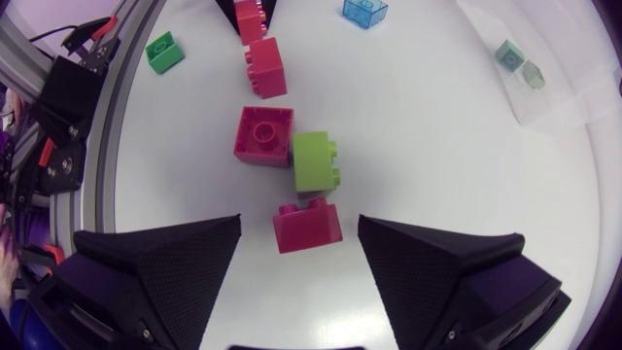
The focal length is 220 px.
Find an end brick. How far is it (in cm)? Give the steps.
Location: (306, 226)
Edge pixels: (275, 231), (337, 217)
Size in pixels = √((337 - 275)² + (231 - 217)²) = 64 px
Real size ≈ 3.2 cm
Distance from the camera = focal length × real size / size in pixels = 220 × 3.2 / 64 = 11.0 cm
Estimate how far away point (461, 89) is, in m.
0.162
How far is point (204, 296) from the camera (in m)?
0.069
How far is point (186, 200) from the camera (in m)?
0.140
